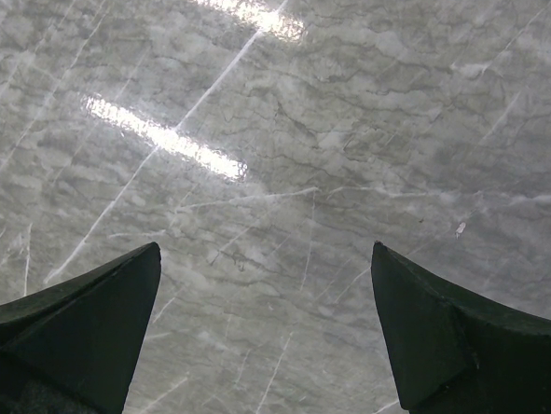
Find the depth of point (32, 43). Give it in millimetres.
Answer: 228 millimetres.
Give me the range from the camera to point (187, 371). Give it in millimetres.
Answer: 277 millimetres.
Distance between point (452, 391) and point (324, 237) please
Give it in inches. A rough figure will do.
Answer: 6 inches.
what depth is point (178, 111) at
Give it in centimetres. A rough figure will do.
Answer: 22 centimetres.
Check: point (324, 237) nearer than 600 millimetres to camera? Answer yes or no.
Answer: Yes.
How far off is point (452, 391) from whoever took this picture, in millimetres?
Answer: 80 millimetres.
